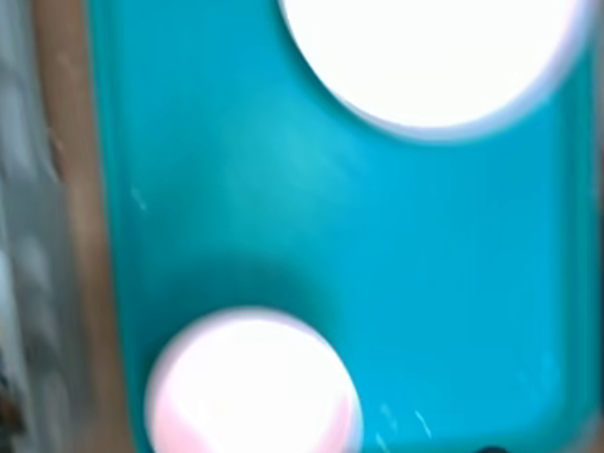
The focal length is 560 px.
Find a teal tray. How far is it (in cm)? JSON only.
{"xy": [421, 244], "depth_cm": 35.6}
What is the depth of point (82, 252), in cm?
34.8
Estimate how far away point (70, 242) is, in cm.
33.8
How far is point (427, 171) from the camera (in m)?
0.35
